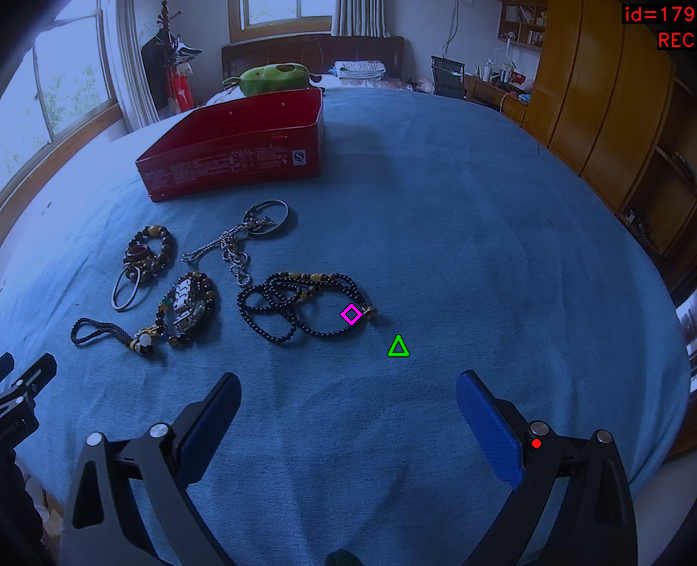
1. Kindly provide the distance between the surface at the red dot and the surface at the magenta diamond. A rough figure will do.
Estimated: 6in.
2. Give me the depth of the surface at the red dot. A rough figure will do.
Depth: 2in.
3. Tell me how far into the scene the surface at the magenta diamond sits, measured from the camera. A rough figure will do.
8in.
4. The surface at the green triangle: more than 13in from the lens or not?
no
